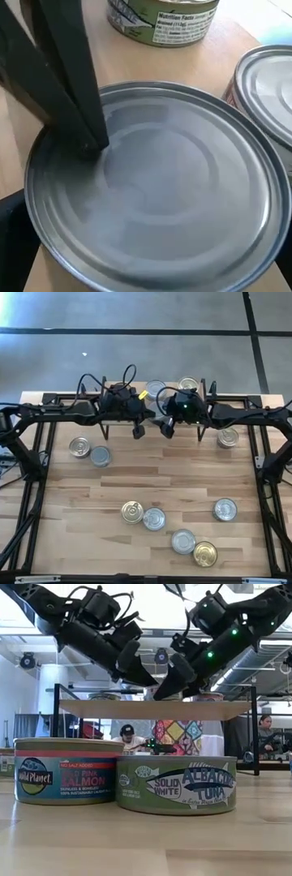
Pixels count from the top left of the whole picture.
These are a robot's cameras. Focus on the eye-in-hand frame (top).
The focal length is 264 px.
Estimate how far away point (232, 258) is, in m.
0.077
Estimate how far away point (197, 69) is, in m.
0.182
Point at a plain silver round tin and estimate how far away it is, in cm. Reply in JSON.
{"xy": [156, 182], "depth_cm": 9.0}
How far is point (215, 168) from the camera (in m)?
0.092
